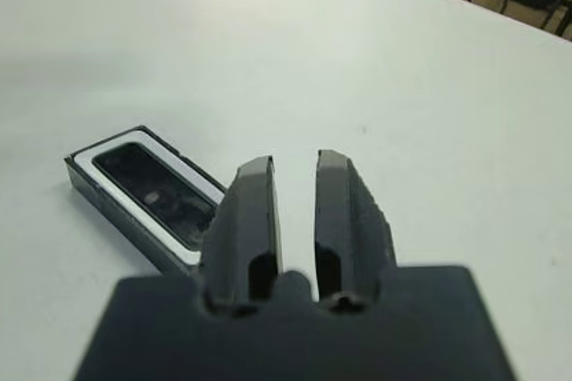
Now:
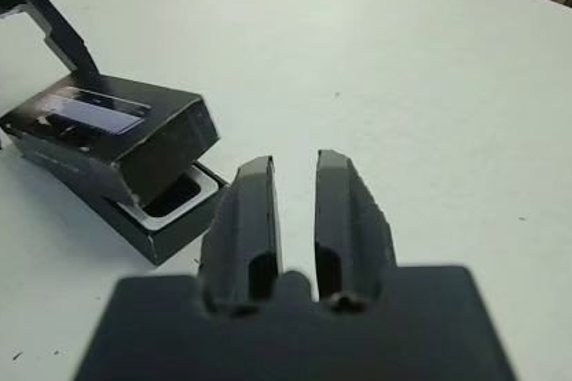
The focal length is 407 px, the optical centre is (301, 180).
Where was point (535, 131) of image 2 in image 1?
[556, 172]
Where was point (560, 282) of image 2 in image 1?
out of view
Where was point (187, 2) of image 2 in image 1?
[216, 32]
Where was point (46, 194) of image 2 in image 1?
[82, 220]
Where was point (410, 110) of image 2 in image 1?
[433, 147]
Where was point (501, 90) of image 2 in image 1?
[521, 130]
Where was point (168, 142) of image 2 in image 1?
moved
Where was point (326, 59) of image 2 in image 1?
[350, 94]
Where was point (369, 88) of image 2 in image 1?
[392, 124]
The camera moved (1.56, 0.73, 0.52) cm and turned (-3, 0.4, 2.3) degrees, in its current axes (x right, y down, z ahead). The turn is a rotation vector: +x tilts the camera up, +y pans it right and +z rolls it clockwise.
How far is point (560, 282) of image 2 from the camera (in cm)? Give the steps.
Same point in image 1: out of view, so can't triangulate
Depth by eye ≈ 21.4 cm
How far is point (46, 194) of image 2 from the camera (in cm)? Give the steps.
Same point in image 1: (82, 220)
Lens distortion: small
With the camera's turn undone = (82, 220) rotated by (3, -0.4, -2.3) degrees = (81, 207)
Parallax in x = 81 − 46 = 35 px
Pixels from centre = 81 − 301 = -220 px
Depth = (focal length × move right − pixels from centre × move ahead) ÷ parallax = (407 × 1.56 − (-220) × 0.52) ÷ 35 = (634.92 − (-114.4)) ÷ 35 = 749.32 ÷ 35 = 21.4 cm
